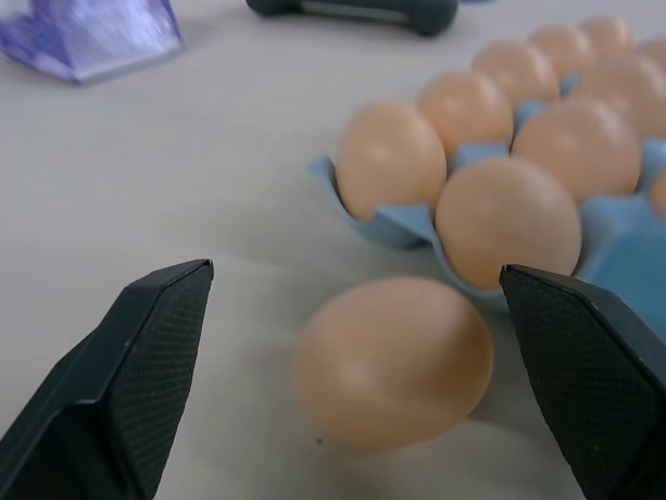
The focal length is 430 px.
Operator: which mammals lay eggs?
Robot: Platypuses and echidnas
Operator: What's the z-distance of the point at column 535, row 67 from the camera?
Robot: 20.0 cm
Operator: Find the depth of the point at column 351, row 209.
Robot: 16.0 cm
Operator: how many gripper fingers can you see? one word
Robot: Two
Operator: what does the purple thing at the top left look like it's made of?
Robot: It looks like shiny plastic or foil film.
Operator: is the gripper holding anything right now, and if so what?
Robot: No, the jaws are open and it isn't holding anything.
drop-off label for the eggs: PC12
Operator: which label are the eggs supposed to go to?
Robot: The eggs should go to PC12.
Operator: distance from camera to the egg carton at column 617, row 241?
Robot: 12.6 cm
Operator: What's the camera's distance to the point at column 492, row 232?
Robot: 12.2 cm
